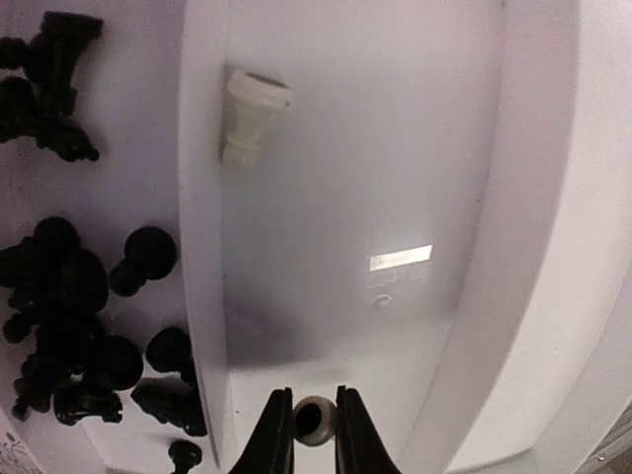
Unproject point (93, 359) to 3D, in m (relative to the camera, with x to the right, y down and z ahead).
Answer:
(-0.074, 0.043, 0.092)

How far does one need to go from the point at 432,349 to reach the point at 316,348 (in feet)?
0.141

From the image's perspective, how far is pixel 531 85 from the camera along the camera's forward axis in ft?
0.274

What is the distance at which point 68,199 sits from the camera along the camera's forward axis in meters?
0.084

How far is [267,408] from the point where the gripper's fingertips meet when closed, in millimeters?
21

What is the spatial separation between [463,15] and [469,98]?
25 millimetres

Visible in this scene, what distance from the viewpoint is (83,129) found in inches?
3.06

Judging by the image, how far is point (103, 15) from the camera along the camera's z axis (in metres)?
0.068

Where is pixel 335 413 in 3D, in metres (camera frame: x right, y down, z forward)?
(0.006, 0.047, 0.080)

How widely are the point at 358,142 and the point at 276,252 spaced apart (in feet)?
0.125

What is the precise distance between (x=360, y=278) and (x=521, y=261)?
0.198 feet

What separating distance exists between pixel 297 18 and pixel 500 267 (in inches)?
3.96

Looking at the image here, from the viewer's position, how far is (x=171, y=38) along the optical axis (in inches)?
2.88

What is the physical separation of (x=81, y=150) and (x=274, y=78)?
56 millimetres

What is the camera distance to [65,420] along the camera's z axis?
0.096 meters

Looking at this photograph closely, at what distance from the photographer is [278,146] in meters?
0.086

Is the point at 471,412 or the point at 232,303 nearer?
the point at 232,303

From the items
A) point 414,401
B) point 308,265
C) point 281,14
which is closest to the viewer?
point 281,14

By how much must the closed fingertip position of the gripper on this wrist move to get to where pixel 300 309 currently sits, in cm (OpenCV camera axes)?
(-0.4, -2.8, 0.9)

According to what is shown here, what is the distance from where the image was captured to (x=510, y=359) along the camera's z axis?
0.398 ft

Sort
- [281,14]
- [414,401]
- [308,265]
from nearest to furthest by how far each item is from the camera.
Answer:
1. [281,14]
2. [308,265]
3. [414,401]

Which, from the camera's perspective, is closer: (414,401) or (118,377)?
(118,377)

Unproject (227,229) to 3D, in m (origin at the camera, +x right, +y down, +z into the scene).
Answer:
(-0.024, -0.001, 0.092)

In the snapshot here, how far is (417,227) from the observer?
0.097m

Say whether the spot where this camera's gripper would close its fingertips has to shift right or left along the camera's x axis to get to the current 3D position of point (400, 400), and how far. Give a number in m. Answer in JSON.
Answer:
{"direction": "right", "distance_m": 0.035}

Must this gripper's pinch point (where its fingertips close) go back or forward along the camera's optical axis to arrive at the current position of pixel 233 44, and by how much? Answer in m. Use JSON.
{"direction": "back", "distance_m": 0.018}

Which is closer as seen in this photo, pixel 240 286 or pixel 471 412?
pixel 240 286
